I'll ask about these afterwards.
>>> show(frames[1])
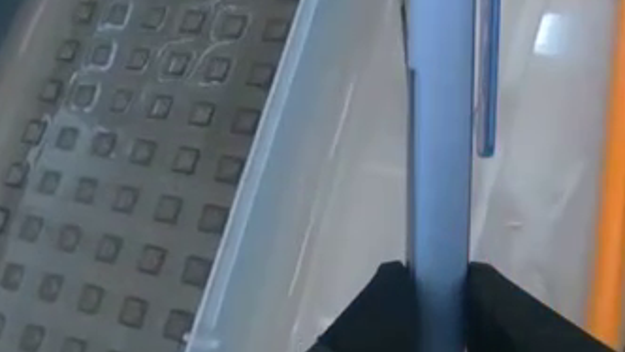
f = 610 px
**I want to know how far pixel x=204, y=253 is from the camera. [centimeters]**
It's roughly 19.2cm from the lens.

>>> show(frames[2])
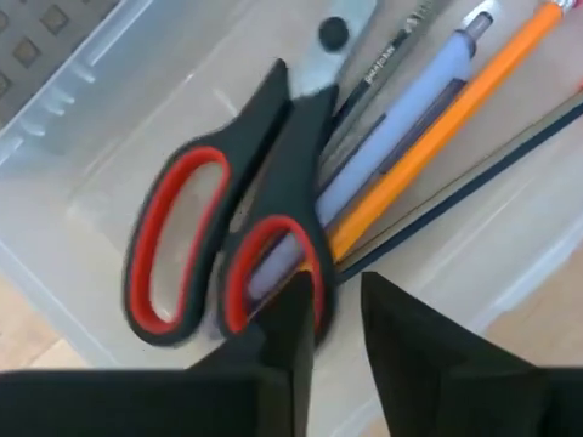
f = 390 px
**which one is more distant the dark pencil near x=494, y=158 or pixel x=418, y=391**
The dark pencil near x=494, y=158 is farther.

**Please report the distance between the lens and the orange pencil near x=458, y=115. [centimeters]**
The depth is 12.9cm.

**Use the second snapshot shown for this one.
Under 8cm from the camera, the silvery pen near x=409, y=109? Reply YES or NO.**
NO

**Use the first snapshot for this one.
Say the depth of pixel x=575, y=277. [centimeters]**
15.4cm from the camera.

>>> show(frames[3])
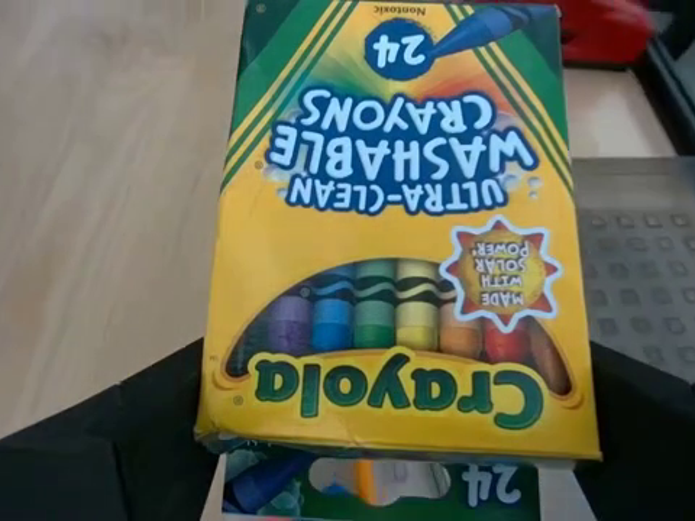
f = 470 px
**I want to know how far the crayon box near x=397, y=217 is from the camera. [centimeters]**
That's 8.7cm.

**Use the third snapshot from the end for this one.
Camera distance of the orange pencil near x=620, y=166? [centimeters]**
I'd say 15.0cm.

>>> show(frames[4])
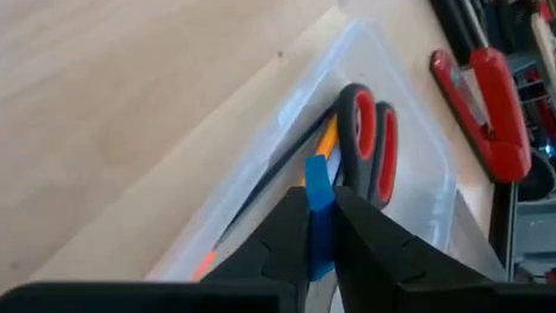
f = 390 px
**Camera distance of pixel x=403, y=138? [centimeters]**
27.5cm, roughly.

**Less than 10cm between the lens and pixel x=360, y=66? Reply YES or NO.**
NO

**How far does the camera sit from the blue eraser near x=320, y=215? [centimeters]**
That's 9.4cm.

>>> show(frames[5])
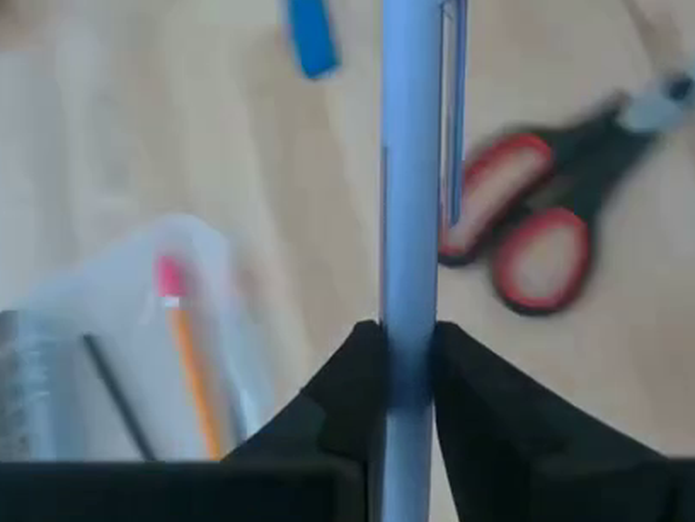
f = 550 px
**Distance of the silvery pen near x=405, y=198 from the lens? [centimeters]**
Maybe 9.7cm.

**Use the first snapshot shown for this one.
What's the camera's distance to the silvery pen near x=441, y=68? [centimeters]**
Looks like 9.3cm.

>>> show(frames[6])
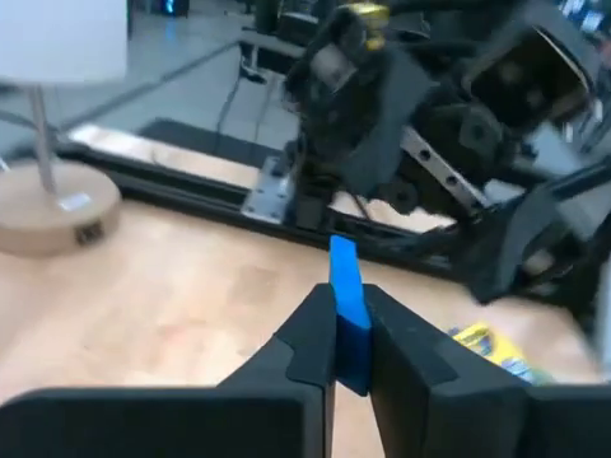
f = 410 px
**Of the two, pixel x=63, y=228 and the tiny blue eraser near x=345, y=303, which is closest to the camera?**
The tiny blue eraser near x=345, y=303 is closest.

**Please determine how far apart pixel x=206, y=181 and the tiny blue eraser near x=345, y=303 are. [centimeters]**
I get 50.5cm.

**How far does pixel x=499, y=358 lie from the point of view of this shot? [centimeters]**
Somewhere near 38.9cm.

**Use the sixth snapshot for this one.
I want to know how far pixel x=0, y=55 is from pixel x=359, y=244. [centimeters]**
Around 39.5cm, point to point.

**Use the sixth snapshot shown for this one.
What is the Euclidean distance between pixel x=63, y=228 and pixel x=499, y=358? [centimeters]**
My estimate is 44.3cm.

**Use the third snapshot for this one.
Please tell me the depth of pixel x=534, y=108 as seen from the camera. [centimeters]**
Roughly 9.4cm from the viewpoint.

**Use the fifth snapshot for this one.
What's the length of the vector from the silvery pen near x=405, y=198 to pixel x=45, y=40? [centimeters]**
Looks like 39.9cm.

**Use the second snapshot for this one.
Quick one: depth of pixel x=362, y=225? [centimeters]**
Pixel x=362, y=225 sits about 13.1cm away.

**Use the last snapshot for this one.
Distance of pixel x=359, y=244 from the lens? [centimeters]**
Looks like 52.1cm.

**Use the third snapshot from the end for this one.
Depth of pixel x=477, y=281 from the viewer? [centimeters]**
Close to 5.8cm.

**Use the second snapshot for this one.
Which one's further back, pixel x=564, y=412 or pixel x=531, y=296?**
I think pixel x=531, y=296.

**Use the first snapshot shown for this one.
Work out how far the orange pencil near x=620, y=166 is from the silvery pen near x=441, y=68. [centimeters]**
Best guess: 8.4cm.

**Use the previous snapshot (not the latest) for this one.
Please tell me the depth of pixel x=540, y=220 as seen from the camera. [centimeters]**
That's 22.4cm.

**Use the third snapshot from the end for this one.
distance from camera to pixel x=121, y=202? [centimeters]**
I'd estimate 14.1cm.

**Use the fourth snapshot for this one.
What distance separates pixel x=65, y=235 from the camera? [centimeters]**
Maybe 12.5cm.

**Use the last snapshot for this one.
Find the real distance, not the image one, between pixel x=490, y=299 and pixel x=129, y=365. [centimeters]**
approx 28.6cm

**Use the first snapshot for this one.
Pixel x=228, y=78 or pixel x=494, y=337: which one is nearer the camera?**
That's pixel x=494, y=337.

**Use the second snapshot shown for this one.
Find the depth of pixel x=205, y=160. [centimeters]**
It's about 13.4cm away.

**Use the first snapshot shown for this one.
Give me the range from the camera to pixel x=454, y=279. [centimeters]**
Estimated at 9.8cm.

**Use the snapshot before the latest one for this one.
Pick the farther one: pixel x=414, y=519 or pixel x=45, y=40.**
Pixel x=45, y=40 is farther.

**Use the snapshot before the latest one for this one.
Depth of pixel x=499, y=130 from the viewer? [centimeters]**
I'd estimate 24.3cm.

